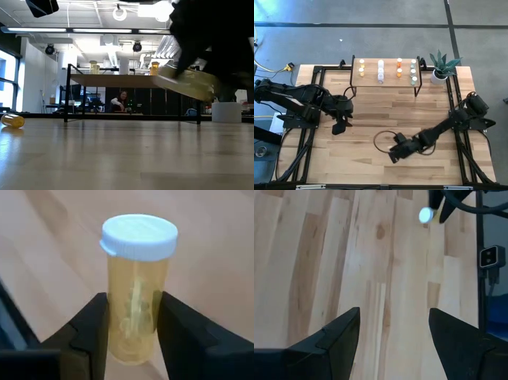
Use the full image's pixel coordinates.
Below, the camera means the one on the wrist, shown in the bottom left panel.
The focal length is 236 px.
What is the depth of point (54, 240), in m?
0.22
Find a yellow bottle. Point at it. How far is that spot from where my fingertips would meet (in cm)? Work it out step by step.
Where the fingertips would meet: pixel (133, 301), depth ≈ 10.9 cm
Yellow bottle: pixel (136, 287), depth ≈ 8.3 cm
Ahead = object depth − fingertip depth = 8.3 − 10.9 = -2.6 cm
Right of the fingertips ≈ -0.1 cm
Down from the fingertips ≈ -0.9 cm
Distance = √(ahead² + right² + down²) = √((-2.6)² + (-0.1)² + (-0.9)²) = 2.8 cm
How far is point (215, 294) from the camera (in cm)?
14.0
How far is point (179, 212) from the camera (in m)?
0.15
